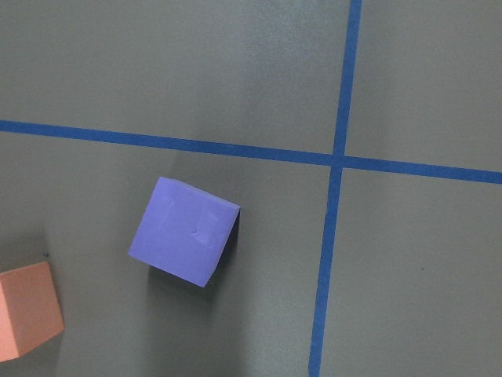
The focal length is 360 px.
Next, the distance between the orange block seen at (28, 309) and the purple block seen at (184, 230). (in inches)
My estimate is 5.8in.

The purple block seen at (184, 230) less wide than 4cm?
nope

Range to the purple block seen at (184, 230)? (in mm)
It's about 259mm away.

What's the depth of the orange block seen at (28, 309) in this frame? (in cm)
Roughly 28.6cm from the viewpoint.

